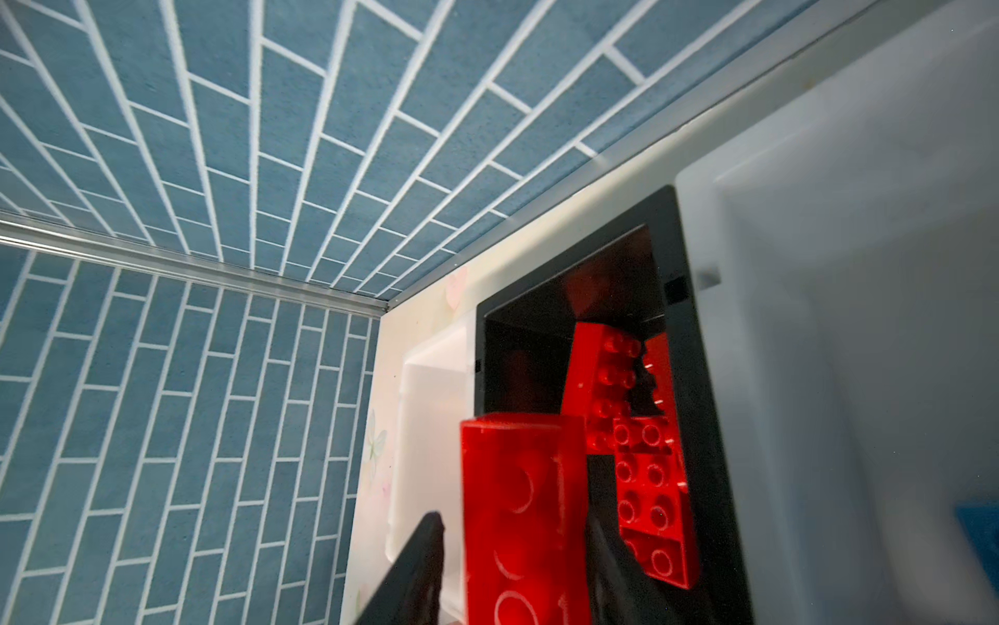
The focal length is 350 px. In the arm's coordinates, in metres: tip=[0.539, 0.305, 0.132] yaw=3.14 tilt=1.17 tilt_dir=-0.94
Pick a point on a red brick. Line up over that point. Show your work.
Red brick: at (520, 519)
Where the gripper would land: (669, 510)
Gap right in the picture: about 0.013 m (as if seen from straight overhead; perspective puts the point's pixel left of the landing spot)
Gap up in the picture: about 0.003 m
Picture right, in the arm's axes = (cos(yaw), sin(yaw)) = (cos(3.14), sin(3.14)) = (-1.000, 0.002)
Picture up, in the arm's axes = (-sin(yaw), cos(yaw)) = (-0.002, -1.000)
Move = gap right * picture right + gap up * picture up = 0.013 * (-1.000, 0.002) + 0.003 * (-0.002, -1.000) = (-0.013, -0.003) m
New position = tip + move = (0.539, 0.305) + (-0.013, -0.003) = (0.526, 0.302) m
Length of the move = sqrt((-0.013)^2 + (-0.003)^2) = 0.013 m
Already lined up (within 0.02 m)? 0.013 < 0.02, so yes
